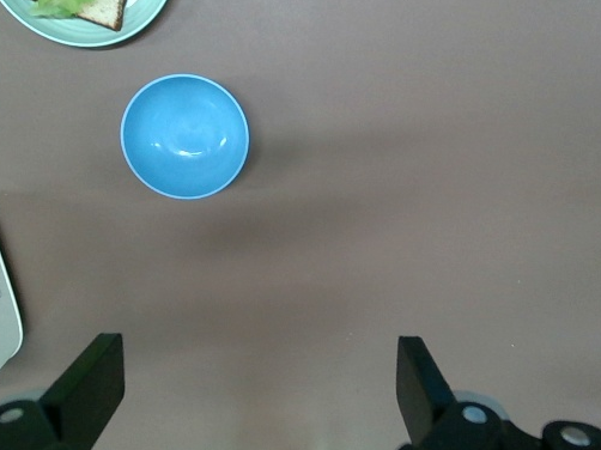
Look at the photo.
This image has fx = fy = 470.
Estimate the left/right move needed to align the gripper with the blue bowl near (183, 123). I need it in cm. Return JSON. Use signs: + is left. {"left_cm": 11.1}
Report the blue bowl near (183, 123)'s offset above or below the gripper's aim line in the gripper's frame. I need it in cm. Return JSON. Positive means up. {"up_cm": 8.3}
